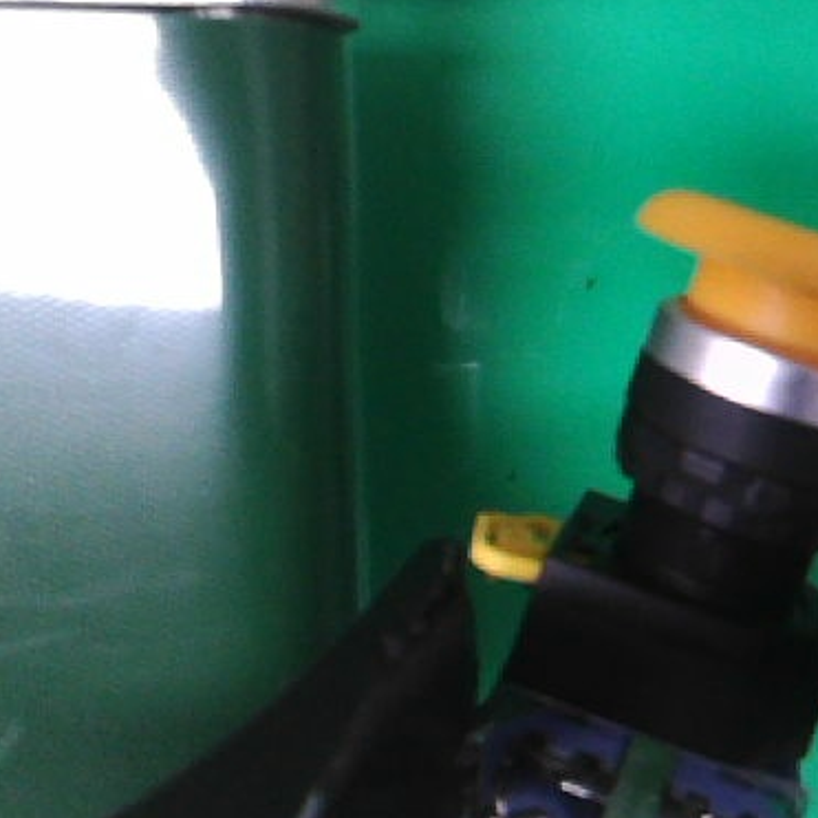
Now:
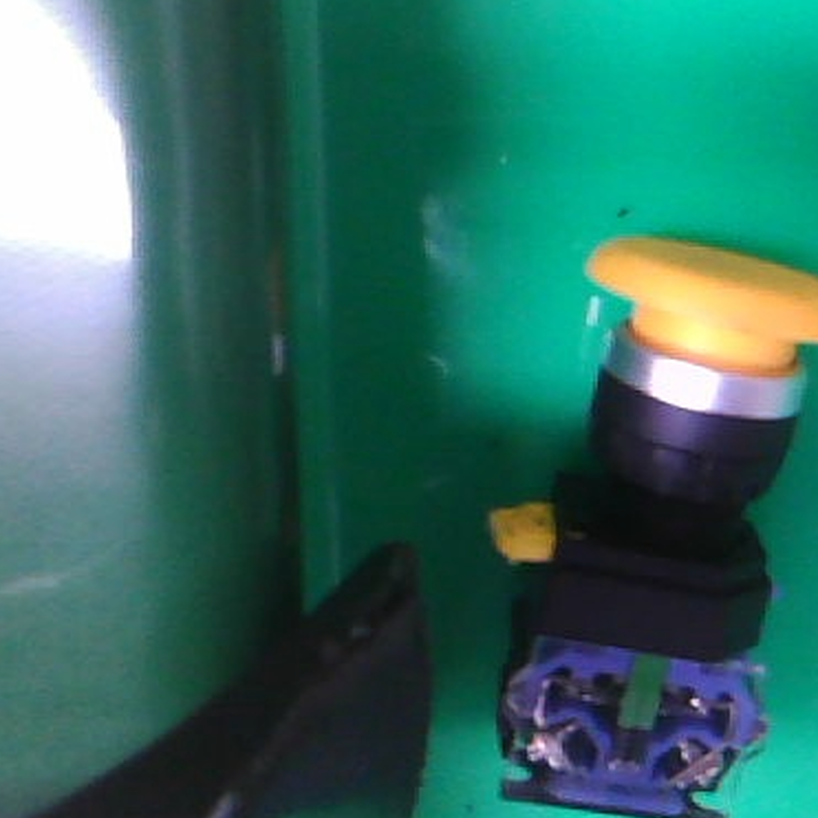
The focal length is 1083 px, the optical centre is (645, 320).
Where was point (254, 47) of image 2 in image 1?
[325, 135]
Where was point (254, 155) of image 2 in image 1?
[324, 221]
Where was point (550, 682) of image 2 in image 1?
moved
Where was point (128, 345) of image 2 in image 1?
[225, 373]
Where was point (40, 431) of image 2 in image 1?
[153, 443]
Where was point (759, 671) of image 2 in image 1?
moved
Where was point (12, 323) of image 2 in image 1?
[133, 356]
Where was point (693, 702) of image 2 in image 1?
moved
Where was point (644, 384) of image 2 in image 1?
moved
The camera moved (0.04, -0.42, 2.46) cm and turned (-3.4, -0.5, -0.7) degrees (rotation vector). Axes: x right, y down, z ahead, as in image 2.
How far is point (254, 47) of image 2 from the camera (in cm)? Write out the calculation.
In image 1: (325, 135)
Lens distortion: small
Without the rotation = (325, 135) rotated by (3.4, 0.5, 0.7) degrees = (334, 65)
Disparity in x = 334 - 254 = 80 px
Pixels from centre = 334 - 645 = -311 px
Depth = (focal length * move right - pixels from centre * move ahead) / disparity = (1083 * 0.04 - (-311) * 2.46) / 80 = (43.32 - (-765.06)) / 80 = 808.38 / 80 = 10.1 cm
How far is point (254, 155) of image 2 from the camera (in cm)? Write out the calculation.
In image 1: (324, 221)
Lens distortion: small
Without the rotation = (324, 221) rotated by (3.4, 0.5, 0.7) degrees = (334, 152)
Disparity in x = 334 - 254 = 80 px
Pixels from centre = 334 - 645 = -311 px
Depth = (focal length * move right - pixels from centre * move ahead) / disparity = (1083 * 0.04 - (-311) * 2.46) / 80 = (43.32 - (-765.06)) / 80 = 808.38 / 80 = 10.1 cm
